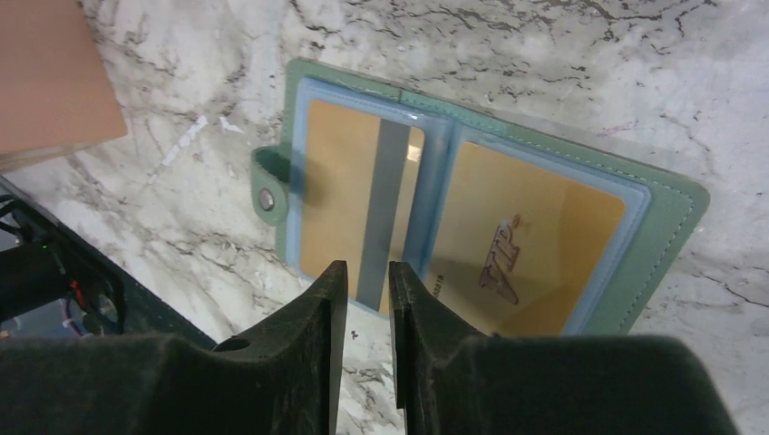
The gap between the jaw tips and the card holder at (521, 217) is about 2.3 in.
